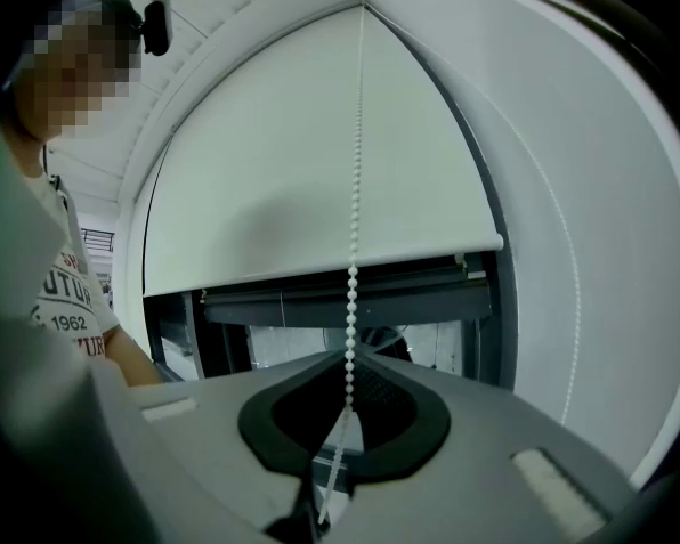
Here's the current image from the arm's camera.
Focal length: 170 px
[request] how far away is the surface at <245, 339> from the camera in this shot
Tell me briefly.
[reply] The z-distance from the camera to the surface at <245, 339> is 67.3cm.
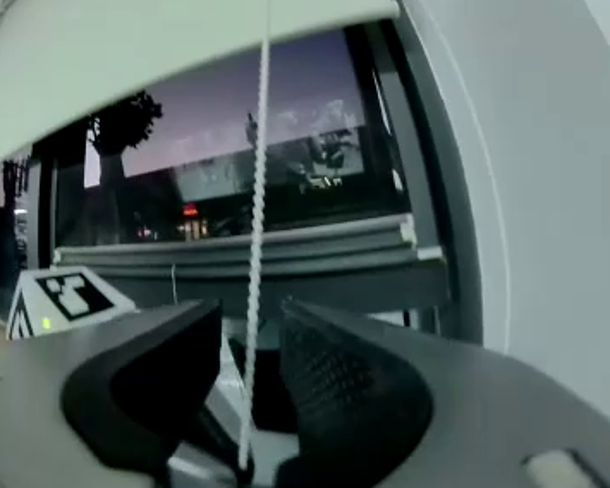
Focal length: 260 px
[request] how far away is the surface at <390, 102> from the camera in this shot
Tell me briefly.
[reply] The z-distance from the camera to the surface at <390, 102> is 34.0cm.
